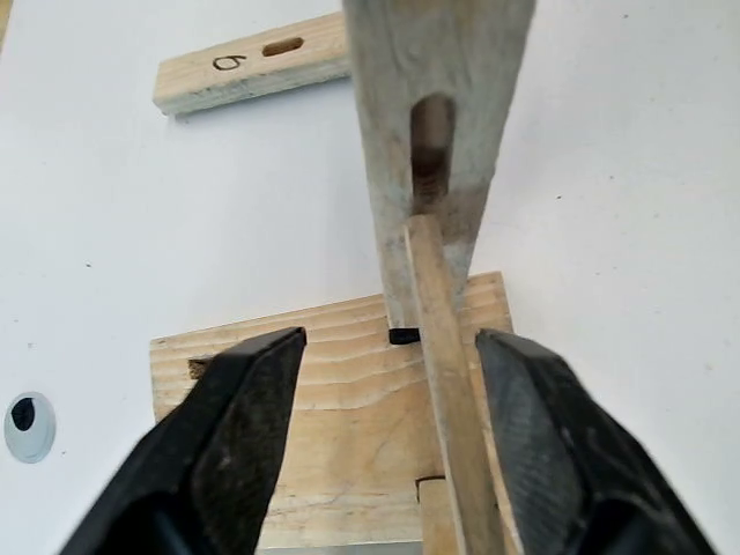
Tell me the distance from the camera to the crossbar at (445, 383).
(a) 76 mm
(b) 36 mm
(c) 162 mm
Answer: a
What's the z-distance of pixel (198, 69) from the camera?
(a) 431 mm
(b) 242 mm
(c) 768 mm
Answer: b
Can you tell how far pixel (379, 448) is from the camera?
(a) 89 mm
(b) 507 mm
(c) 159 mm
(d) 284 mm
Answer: c
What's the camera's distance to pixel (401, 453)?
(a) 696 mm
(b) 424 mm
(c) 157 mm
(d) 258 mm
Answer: c
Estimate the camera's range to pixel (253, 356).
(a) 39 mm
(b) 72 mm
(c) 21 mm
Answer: b
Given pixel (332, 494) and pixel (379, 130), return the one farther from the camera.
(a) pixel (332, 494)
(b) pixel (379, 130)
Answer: a
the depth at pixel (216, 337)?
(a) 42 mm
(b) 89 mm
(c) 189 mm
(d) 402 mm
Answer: c
